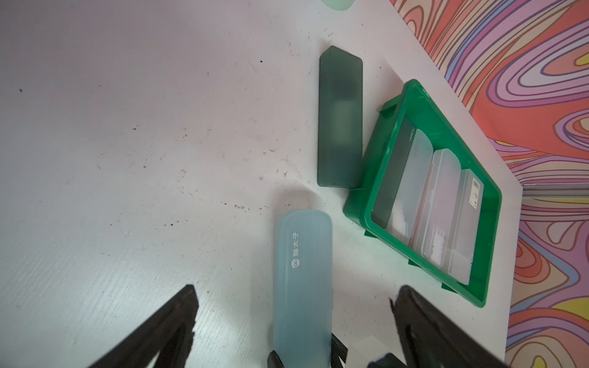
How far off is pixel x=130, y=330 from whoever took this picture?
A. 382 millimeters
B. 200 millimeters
B
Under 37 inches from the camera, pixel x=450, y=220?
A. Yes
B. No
A
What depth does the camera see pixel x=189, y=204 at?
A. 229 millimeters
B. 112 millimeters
A
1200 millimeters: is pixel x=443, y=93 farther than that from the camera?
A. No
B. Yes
A
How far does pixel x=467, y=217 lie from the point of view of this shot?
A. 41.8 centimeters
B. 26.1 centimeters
A
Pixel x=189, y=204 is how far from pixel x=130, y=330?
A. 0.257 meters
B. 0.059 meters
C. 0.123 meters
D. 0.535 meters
C
